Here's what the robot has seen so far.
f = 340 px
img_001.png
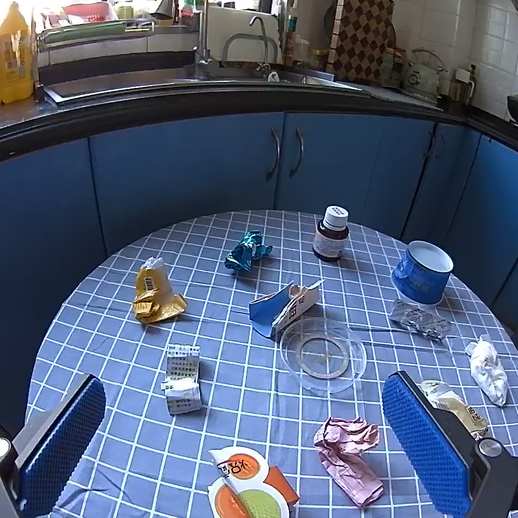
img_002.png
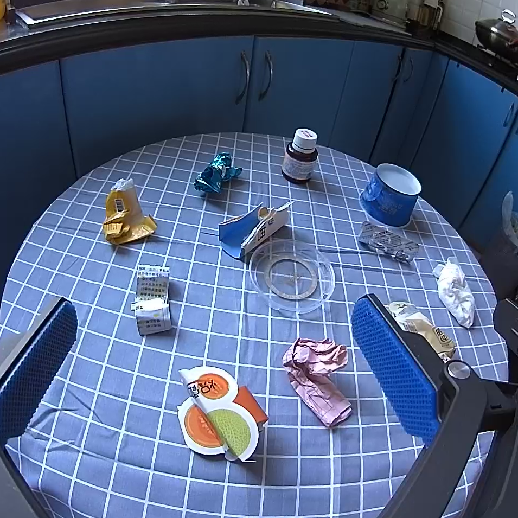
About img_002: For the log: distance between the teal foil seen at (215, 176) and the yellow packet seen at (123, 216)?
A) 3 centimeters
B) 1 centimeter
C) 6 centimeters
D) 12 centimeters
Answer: D
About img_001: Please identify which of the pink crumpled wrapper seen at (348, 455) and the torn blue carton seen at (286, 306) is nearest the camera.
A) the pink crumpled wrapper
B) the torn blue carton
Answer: A
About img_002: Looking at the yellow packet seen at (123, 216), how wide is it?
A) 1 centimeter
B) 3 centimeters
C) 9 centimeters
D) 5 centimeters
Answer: D
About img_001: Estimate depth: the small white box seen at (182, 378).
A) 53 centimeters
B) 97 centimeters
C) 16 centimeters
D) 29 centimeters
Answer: D
